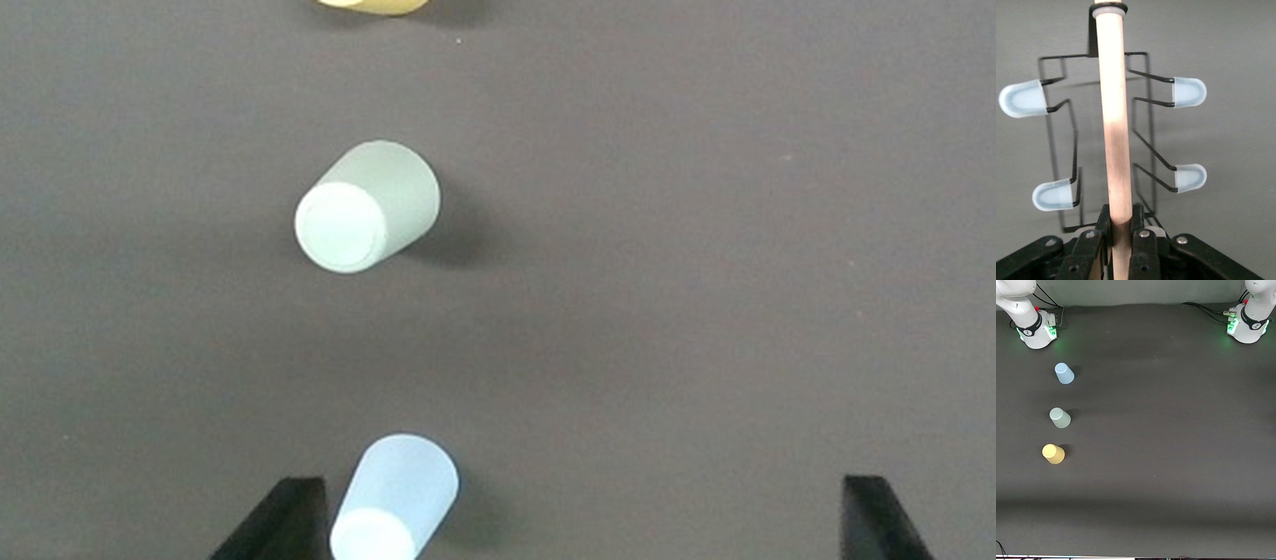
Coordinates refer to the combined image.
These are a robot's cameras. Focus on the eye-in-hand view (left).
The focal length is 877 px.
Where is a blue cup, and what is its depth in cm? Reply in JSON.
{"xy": [396, 504], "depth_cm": 58.3}
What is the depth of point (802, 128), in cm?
57.7
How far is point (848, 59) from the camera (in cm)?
56.4
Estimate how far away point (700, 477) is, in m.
0.65
